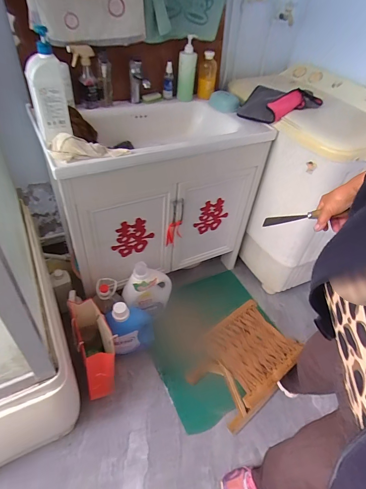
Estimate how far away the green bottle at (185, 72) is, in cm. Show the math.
Edge pixels: (190, 34), (184, 102)
True size ~ 26.6 cm
Size in pixels = sqrt((190 - 184)**2 + (102 - 34)**2) = 68 px
Focal length ~ 300 px
Distance = focal length * true size / size in pixels = 300 * 26.6 / 68 = 117.4 cm
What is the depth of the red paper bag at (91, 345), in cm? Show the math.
Edge pixels: (73, 290), (101, 398)
True size ~ 40.3 cm
Size in pixels = sqrt((101 - 73)**2 + (398 - 290)**2) = 112 px
Distance = focal length * true size / size in pixels = 300 * 40.3 / 112 = 107.9 cm
